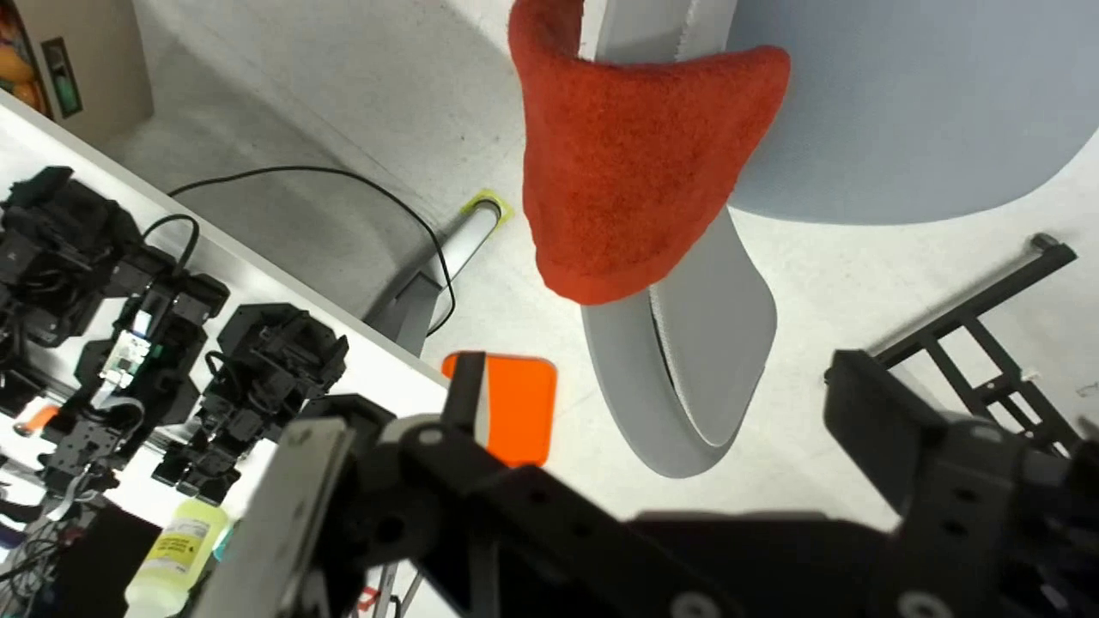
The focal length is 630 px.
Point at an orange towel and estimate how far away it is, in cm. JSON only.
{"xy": [646, 131], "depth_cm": 27.6}
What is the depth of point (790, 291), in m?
1.52
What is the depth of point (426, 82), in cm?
127.6
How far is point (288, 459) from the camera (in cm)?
10.2
